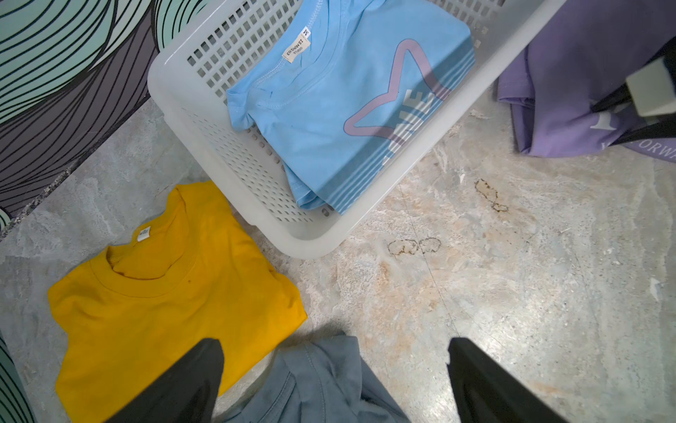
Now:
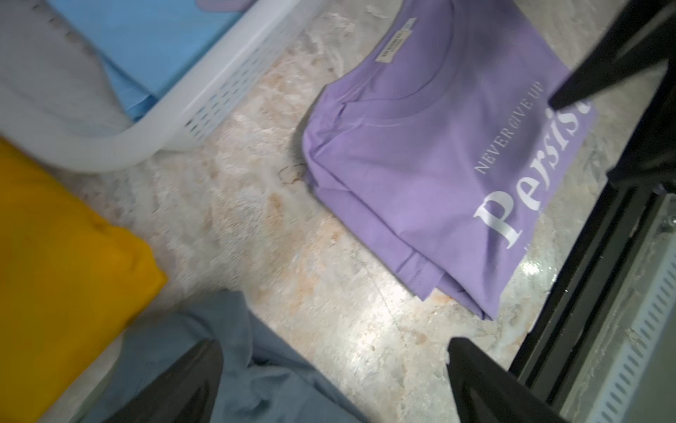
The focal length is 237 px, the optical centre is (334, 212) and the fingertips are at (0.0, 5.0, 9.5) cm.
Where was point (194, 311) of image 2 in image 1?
[322, 345]
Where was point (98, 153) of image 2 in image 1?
[306, 250]
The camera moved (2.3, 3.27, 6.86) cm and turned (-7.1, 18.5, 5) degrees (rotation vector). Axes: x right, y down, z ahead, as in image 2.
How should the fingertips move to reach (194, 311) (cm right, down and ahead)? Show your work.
Same point in image 1: (322, 345)
Lens distortion: small
With the camera's turn undone = (322, 345) rotated by (7.1, -18.5, -5) degrees = (255, 319)
Disparity in x = 255 − 194 = 61 px
Pixels from centre = 255 − 334 = -79 px
Depth = (focal length × move right − pixels from centre × move ahead) / disparity = (237 × 2.3 − (-79) × 6.86) / 61 = (545.1 − (-541.94)) / 61 = 1087.04 / 61 = 17.8 cm
Right of the camera ≈ -10.6 cm
Down from the camera ≈ 7.0 cm
From the fingertips = (right, down, depth) − fingertips = (-10.6, 7.0, 17.8) − (0.0, 5.0, 9.5) = (-10.6, 2.0, 8.3) cm
If I closed now, would that point be between the fingertips? no
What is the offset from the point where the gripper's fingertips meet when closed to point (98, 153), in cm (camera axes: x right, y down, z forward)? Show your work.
Same point in image 1: (306, 250)
Lens distortion: small
With the camera's turn undone = (306, 250) rotated by (7.1, -18.5, -5) degrees = (226, 228)
Disparity in x = 226 − 98 = 128 px
Pixels from centre = 226 − 334 = -108 px
Depth = (focal length × move right − pixels from centre × move ahead) / disparity = (237 × 2.3 − (-108) × 6.86) / 128 = (545.1 − (-740.88)) / 128 = 1285.98 / 128 = 10.0 cm
Right of the camera = (x − centre x) × depth / focal length = (98 − 334) × 10.0 / 237 = -10.0 cm
Down from the camera = (y − centre y) × depth / focal length = (153 − 212) × 10.0 / 237 = -2.5 cm
From the fingertips = (right, down, depth) − fingertips = (-10.0, -2.5, 10.0) − (0.0, 5.0, 9.5) = (-10.0, -7.5, 0.5) cm
If I closed now, would that point be between the fingertips? no
